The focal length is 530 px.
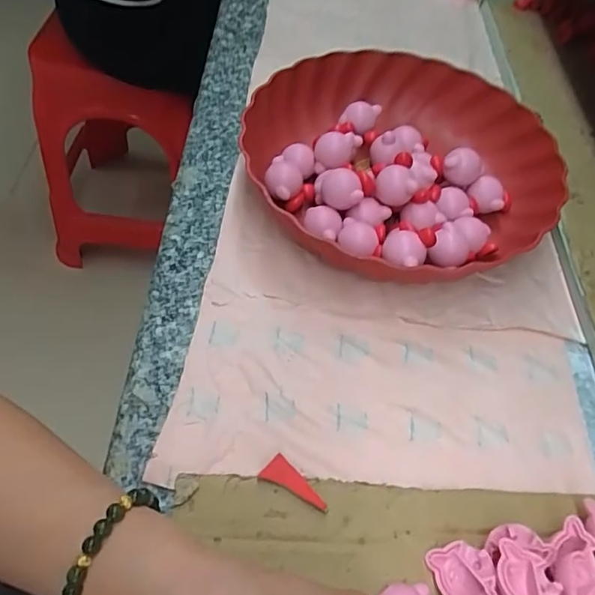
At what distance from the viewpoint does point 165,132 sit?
108.3 centimetres

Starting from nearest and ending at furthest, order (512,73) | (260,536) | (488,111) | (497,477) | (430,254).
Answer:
(260,536) < (497,477) < (430,254) < (488,111) < (512,73)

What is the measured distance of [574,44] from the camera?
1.979 feet

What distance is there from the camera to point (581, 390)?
355 millimetres

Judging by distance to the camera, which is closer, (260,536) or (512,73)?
(260,536)

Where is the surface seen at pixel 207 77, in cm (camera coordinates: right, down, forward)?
(-9.0, -22.1, 53.5)

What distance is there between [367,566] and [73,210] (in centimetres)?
115.7

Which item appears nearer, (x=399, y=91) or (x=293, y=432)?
(x=293, y=432)

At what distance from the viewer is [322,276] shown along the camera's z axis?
0.395 m

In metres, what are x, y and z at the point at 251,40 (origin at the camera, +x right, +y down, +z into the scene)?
(-0.051, -0.286, 0.595)

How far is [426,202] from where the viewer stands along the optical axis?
0.401 metres

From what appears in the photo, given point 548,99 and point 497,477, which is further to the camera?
point 548,99

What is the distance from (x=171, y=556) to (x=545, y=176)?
0.379 metres

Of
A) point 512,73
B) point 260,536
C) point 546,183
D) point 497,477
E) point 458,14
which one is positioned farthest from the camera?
point 458,14

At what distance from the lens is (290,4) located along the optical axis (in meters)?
0.618

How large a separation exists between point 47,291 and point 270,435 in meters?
1.206

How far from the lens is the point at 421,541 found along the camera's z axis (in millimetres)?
282

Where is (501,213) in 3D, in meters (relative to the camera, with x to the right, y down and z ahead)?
(0.169, -0.069, 0.441)

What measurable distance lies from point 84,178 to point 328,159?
1.325m

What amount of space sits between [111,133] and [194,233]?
1218 mm

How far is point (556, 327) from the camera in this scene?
0.380 metres

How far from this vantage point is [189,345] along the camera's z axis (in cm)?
34.7

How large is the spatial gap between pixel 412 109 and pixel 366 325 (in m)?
0.256
